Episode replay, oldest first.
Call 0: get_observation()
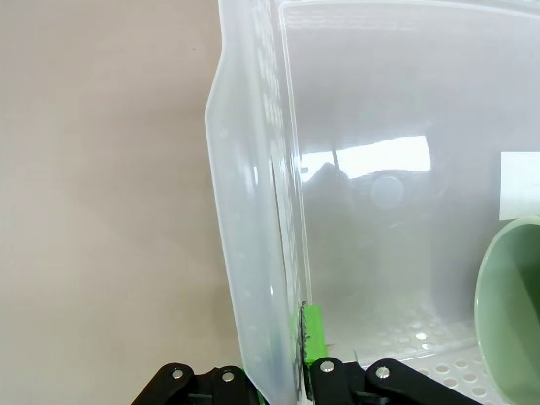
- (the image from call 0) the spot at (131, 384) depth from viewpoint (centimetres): 20.5
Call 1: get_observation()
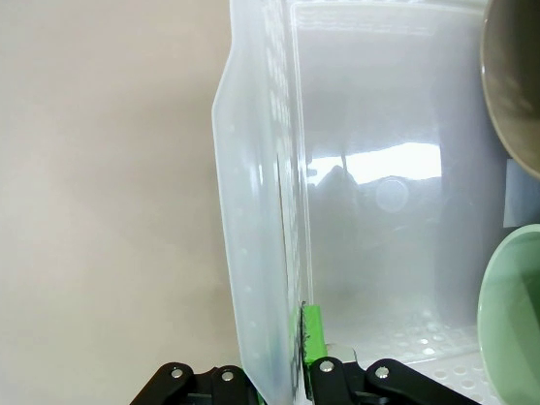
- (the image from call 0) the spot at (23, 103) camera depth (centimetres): 16.9
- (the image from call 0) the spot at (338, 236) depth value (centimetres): 16.8
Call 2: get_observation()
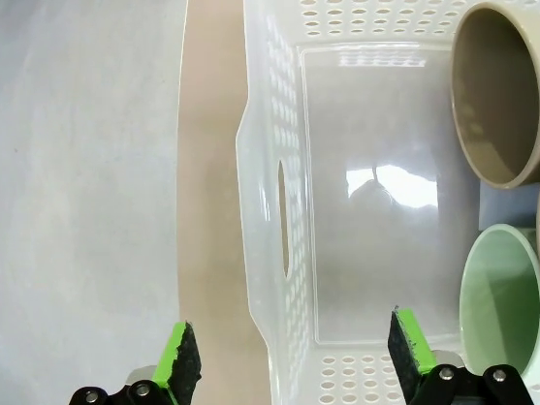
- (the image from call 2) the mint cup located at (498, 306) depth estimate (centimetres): 16.6
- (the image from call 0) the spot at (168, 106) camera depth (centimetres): 16.2
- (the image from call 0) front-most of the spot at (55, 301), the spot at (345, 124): spot at (345, 124)
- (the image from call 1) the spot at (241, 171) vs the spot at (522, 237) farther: spot at (522, 237)
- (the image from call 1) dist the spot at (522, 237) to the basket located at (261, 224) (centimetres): 13.9
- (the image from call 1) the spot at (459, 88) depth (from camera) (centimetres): 16.0
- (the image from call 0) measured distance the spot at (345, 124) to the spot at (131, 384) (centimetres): 21.2
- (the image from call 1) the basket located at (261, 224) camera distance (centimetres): 8.6
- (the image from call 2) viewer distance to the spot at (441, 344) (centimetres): 19.7
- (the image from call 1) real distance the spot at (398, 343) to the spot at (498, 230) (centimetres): 8.7
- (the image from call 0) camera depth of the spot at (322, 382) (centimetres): 9.2
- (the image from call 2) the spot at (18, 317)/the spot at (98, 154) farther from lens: spot at (18, 317)
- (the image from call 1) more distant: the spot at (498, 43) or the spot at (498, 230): spot at (498, 230)
